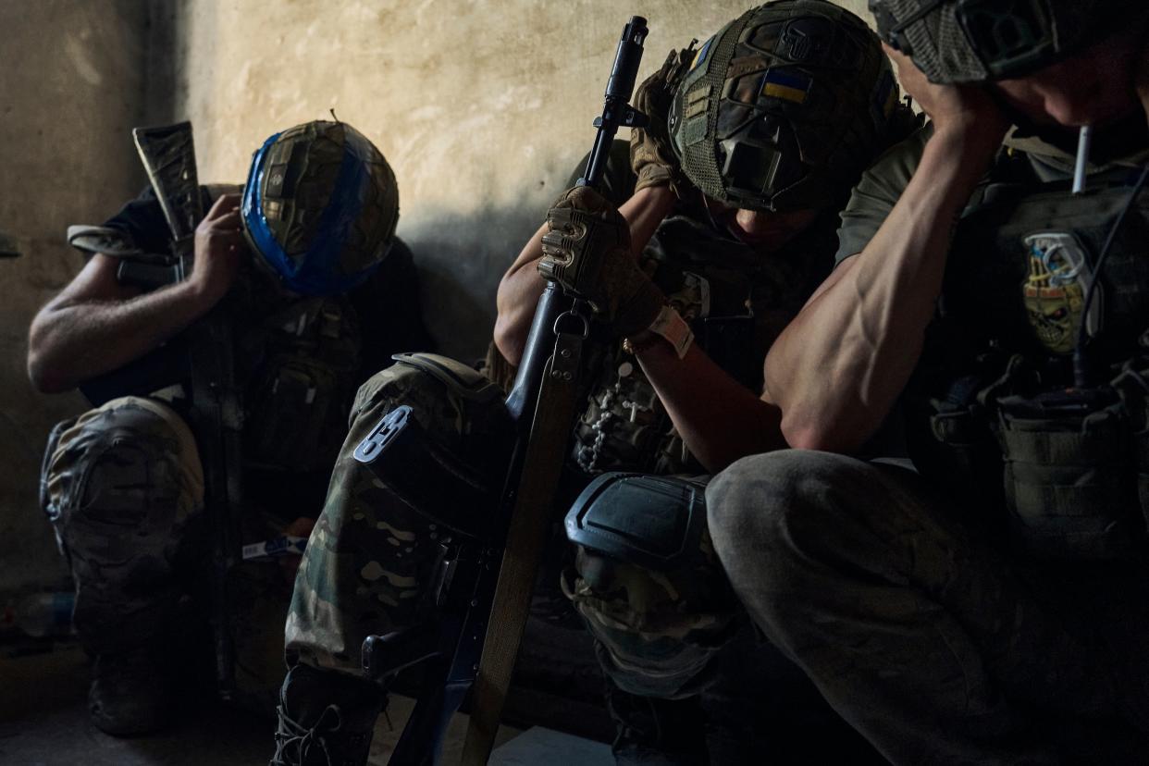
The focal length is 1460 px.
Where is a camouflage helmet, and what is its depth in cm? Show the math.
Position in the image: (319, 205)
Edges: (310, 123), (328, 293)
Span in the image = sqrt((328 - 310)^2 + (293 - 123)^2) = 171 px
Physical span ≈ 27.4 cm
Depth = focal length * physical span / span in the image = 1460 * 27.4 / 171 = 233.9 cm
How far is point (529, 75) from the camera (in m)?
2.46
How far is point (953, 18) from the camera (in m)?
1.48
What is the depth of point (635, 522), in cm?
158.4
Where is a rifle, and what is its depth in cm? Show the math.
Position in the image: (204, 375)
Edges: (172, 127), (228, 696)
Span in the image = sqrt((228 - 172)^2 + (696 - 127)^2) = 572 px
Physical span ≈ 91.0 cm
Depth = focal length * physical span / span in the image = 1460 * 91.0 / 572 = 232.3 cm
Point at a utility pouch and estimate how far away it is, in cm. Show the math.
Position in the image: (969, 434)
Edges: (958, 493), (987, 355)
Span in the image = sqrt((987 - 958)^2 + (493 - 355)^2) = 141 px
Physical span ≈ 15.2 cm
Depth = focal length * physical span / span in the image = 1460 * 15.2 / 141 = 157.4 cm
